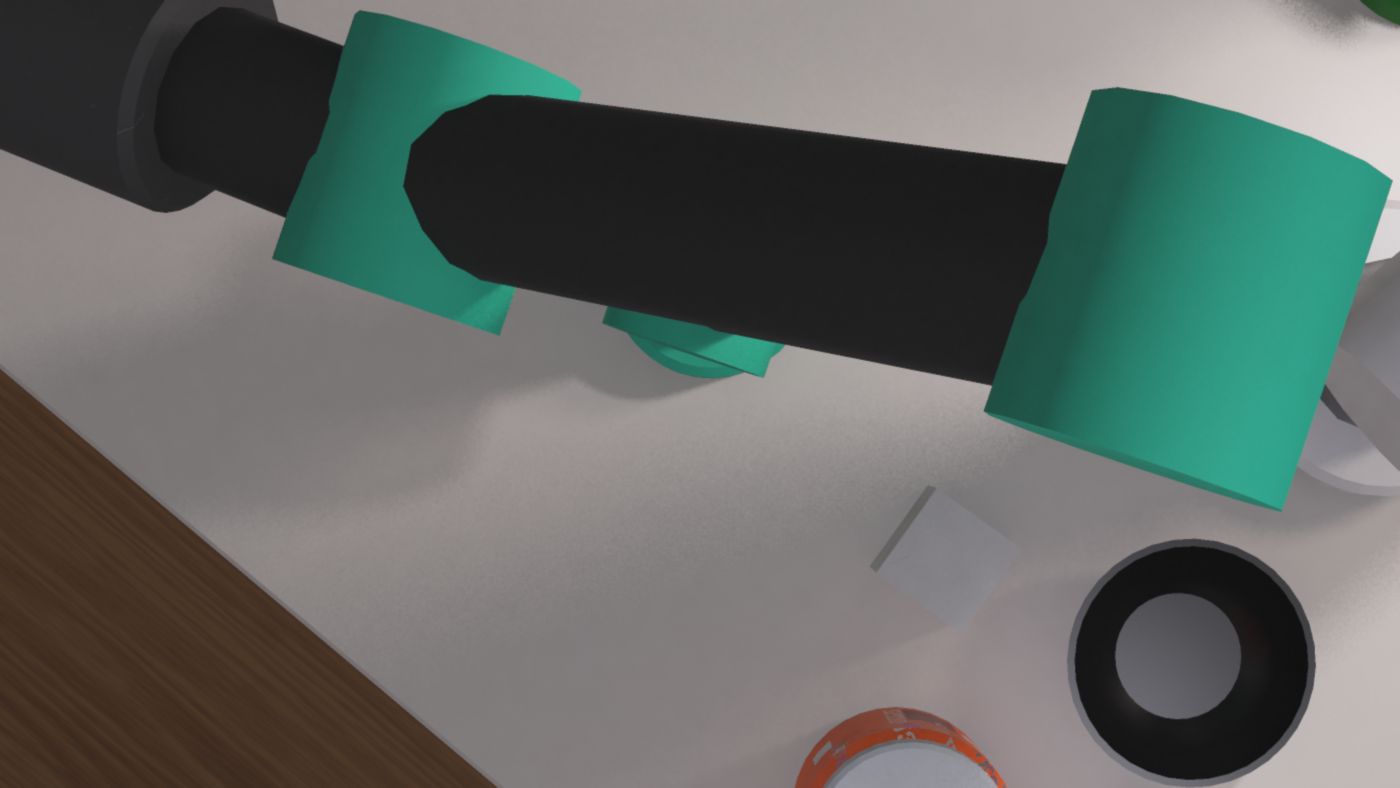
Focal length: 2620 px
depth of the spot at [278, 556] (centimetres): 108.6
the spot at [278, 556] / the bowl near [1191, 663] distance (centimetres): 38.1
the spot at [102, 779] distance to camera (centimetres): 189.2
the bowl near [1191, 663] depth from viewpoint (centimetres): 108.2
